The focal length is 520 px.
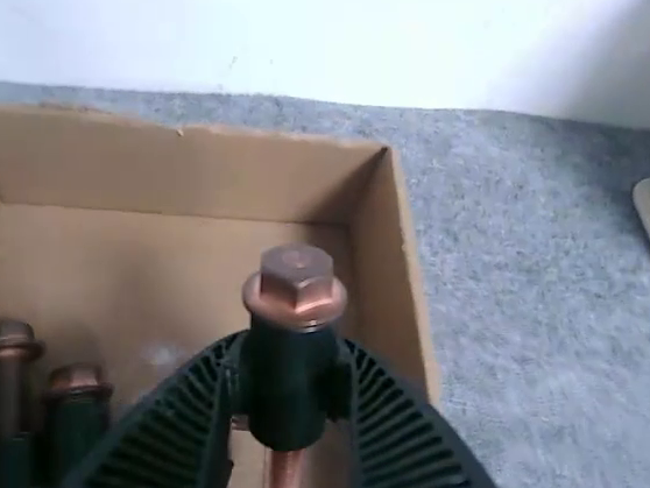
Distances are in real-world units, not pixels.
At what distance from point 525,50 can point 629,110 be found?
0.08 metres

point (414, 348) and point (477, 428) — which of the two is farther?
point (477, 428)

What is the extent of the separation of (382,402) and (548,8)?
0.21 meters

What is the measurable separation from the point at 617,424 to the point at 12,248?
0.24 metres

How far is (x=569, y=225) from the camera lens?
253 millimetres

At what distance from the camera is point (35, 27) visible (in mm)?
214

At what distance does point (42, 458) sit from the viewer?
0.477 ft

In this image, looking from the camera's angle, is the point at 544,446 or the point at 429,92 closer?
the point at 544,446

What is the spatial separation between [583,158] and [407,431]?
23.7cm

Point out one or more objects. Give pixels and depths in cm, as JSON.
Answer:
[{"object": "cardboard box", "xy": [168, 164], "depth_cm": 18.8}, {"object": "sleeve", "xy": [285, 391], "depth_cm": 11.2}]

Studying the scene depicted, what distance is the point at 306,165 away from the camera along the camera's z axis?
0.19 m

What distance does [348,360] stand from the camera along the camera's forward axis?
0.11 m

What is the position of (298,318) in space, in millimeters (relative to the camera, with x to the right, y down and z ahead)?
(-5, 15, 104)

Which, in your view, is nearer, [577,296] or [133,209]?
[133,209]

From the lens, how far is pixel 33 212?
202 mm

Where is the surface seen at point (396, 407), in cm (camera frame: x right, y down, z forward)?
(1.3, 3.1, 9.9)

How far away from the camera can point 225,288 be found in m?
0.20

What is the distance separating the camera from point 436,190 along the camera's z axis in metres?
0.25
